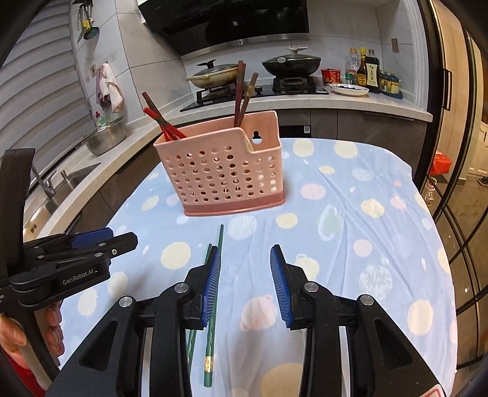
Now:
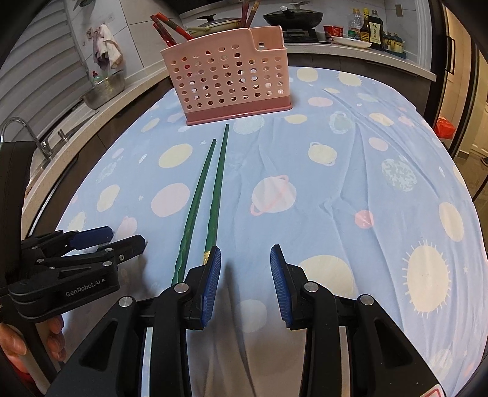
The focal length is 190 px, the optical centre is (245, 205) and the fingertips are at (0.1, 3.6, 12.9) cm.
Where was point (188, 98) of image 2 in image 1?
[184, 193]
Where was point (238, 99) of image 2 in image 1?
[232, 197]
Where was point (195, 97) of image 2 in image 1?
[191, 193]
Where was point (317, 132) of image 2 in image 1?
[305, 240]
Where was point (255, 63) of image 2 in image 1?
[248, 165]
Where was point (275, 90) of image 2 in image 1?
[269, 188]
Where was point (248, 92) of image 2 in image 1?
[242, 191]
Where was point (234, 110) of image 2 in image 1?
[229, 206]
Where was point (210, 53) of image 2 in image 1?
[204, 154]
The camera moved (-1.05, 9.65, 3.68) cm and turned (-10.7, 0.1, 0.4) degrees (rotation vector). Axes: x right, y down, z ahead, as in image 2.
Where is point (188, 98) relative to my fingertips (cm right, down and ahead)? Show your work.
Match in image 1: (184, 193)
Lens distortion: too large to triangulate
Estimated depth ≈ 26.1 cm
Right of the camera ≈ -9.2 cm
Down from the camera ≈ -17.3 cm
Offset = (right, down, depth) - fingertips = (-9.2, -17.3, 26.1) - (0.1, 3.6, 12.9) = (-9.3, -20.9, 13.2) cm
If I closed now, would that point be between the fingertips? no
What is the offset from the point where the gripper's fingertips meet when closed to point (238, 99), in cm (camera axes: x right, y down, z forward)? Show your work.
Match in image 1: (232, 197)
Lens distortion: too large to triangulate
Estimated depth ≈ 26.2 cm
Right of the camera ≈ -1.1 cm
Down from the camera ≈ -16.5 cm
Offset = (right, down, depth) - fingertips = (-1.1, -16.5, 26.2) - (0.1, 3.6, 12.9) = (-1.2, -20.1, 13.3) cm
If I closed now, would that point be between the fingertips? no
